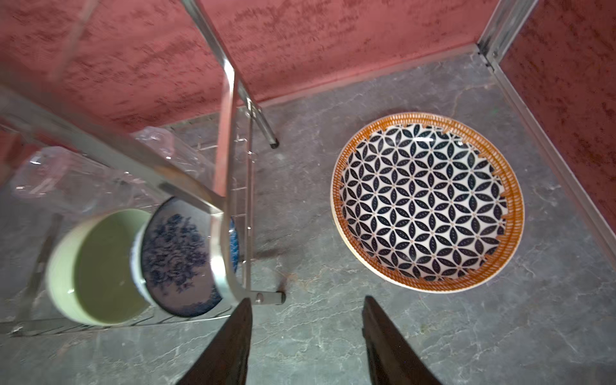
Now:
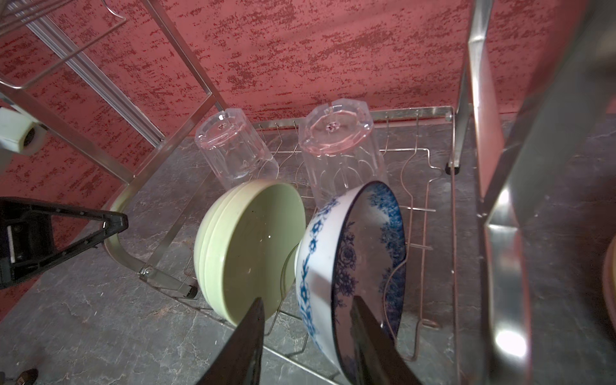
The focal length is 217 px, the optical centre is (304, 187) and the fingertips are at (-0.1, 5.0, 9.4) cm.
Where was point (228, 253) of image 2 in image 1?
[75, 283]
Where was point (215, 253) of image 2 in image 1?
[62, 288]
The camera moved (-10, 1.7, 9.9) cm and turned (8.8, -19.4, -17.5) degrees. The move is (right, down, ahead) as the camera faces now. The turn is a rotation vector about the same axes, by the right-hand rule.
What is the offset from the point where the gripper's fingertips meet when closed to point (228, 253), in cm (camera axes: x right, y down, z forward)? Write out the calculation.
Match in image 1: (75, 283)
Lens distortion: small
Corrected for the turn = (75, 283) rotated by (-8.8, 19.4, 17.5) degrees = (168, 244)
Shift in x = 168 - 228 = -60 px
Pixels from centre = 168 - 304 = -136 px
Depth = (focal length × move right - pixels from centre × move ahead) / shift = (217 × (-10) - (-136) × 9.9) / (-60) = (-2170 - (-1346.4)) / (-60) = -823.6 / (-60) = 13.7 cm
Right of the camera ≈ -4.8 cm
Down from the camera ≈ 3.9 cm
From the fingertips = (right, down, depth) - fingertips = (-4.8, 3.9, 13.7) - (-0.1, 5.0, 9.4) = (-4.7, -1.1, 4.3) cm
Between the fingers? no
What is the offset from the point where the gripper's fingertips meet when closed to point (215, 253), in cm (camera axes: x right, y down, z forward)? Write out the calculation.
Match in image 1: (62, 288)
Lens distortion: small
Corrected for the turn = (62, 288) rotated by (-8.8, 19.4, 17.5) degrees = (160, 244)
Shift in x = 160 - 215 = -55 px
Pixels from centre = 160 - 304 = -144 px
Depth = (focal length × move right - pixels from centre × move ahead) / shift = (217 × (-10) - (-144) × 9.9) / (-55) = (-2170 - (-1425.6)) / (-55) = -744.4 / (-55) = 13.5 cm
Right of the camera ≈ -5.6 cm
Down from the camera ≈ 3.9 cm
From the fingertips = (right, down, depth) - fingertips = (-5.6, 3.9, 13.5) - (-0.1, 5.0, 9.4) = (-5.5, -1.1, 4.1) cm
Between the fingers? no
